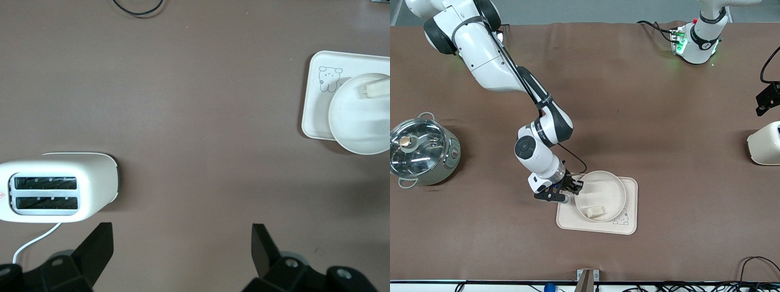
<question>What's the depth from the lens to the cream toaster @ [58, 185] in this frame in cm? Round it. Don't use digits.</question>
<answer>Fifty-one centimetres</answer>
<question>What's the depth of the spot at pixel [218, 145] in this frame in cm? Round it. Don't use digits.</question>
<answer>Sixty-two centimetres</answer>
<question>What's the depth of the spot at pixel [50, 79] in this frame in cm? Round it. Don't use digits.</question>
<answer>Sixty-two centimetres</answer>
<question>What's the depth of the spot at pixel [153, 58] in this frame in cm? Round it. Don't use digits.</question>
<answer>Sixty-one centimetres</answer>
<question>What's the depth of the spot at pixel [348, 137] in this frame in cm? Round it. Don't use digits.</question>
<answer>Sixty-one centimetres</answer>
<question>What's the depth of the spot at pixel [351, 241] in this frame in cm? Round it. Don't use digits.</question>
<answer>Sixty-four centimetres</answer>
